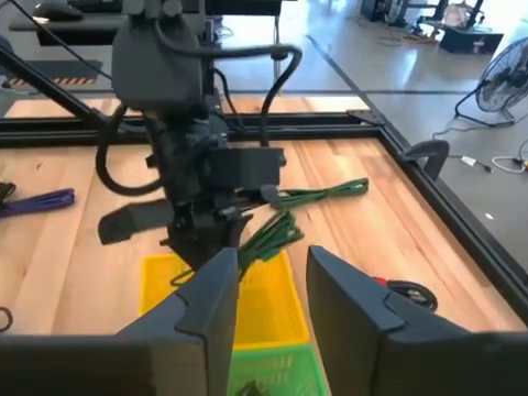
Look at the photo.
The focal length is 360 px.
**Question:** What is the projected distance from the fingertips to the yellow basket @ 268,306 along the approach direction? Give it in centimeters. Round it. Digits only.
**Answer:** 24

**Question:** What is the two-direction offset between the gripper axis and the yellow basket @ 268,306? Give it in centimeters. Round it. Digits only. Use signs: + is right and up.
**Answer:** (2, -20)

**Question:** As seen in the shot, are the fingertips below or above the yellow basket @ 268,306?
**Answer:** above

